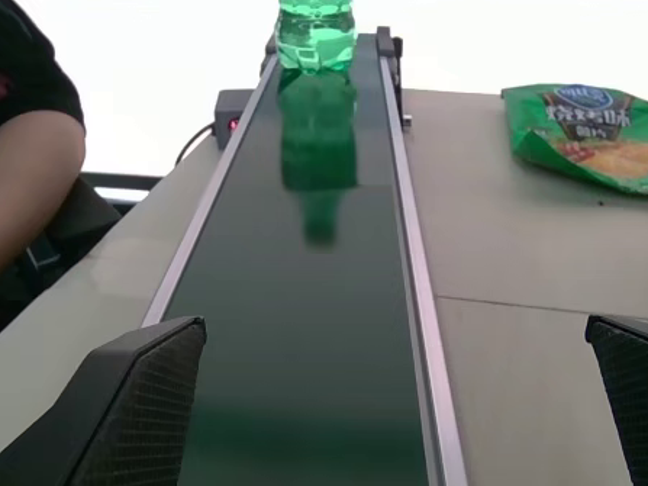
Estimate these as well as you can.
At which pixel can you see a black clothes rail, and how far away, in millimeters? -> There isn't a black clothes rail in this view.
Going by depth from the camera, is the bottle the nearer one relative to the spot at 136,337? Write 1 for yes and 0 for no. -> 0
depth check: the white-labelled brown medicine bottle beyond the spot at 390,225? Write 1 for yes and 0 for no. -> I can't answer that: there isn't a white-labelled brown medicine bottle in the photo.
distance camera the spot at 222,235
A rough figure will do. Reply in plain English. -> It's about 237 millimetres away.
